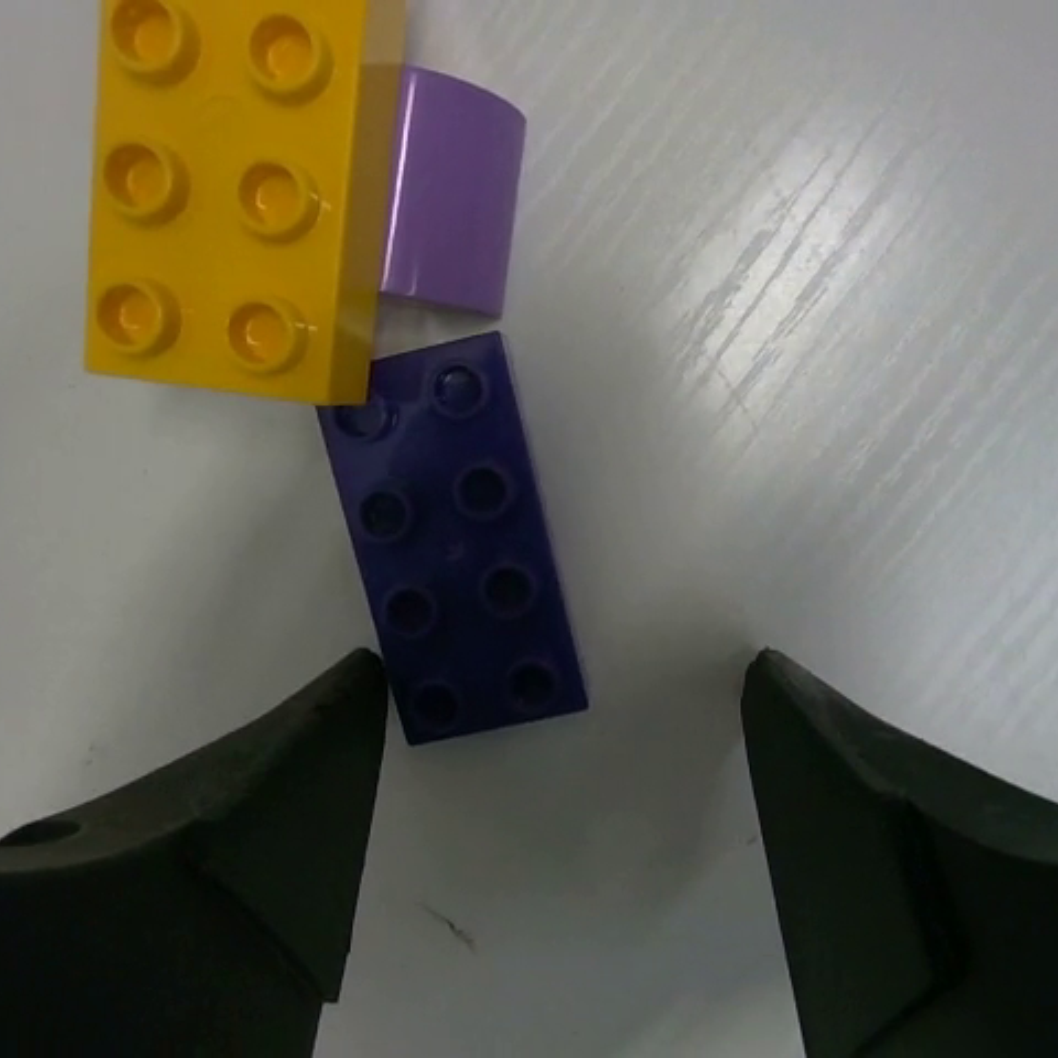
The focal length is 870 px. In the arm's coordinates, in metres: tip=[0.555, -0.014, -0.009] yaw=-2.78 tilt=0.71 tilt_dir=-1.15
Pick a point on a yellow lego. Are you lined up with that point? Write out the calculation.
Yellow lego: at (247, 111)
Going straight down, the gripper lands at: (563, 670)
Error right in the image: about -0.034 m
Error up in the image: about 0.080 m
Image right, in the arm's axes = (cos(yaw), sin(yaw)) = (cos(-2.78), sin(-2.78)) = (-0.935, -0.354)
Image up, in the arm's axes = (-sin(yaw), cos(yaw)) = (0.354, -0.935)
Move = error right * image right + error up * image up = -0.034 * (-0.935, -0.354) + 0.080 * (0.354, -0.935) = (0.060, -0.063) m
Target = tip + move = (0.555, -0.014) + (0.060, -0.063) = (0.615, -0.077) m
Length of the move = sqrt(0.060^2 + (-0.063)^2) = 0.087 m
Lined up (within 0.02 m)? 0.087 >= 0.02, so no
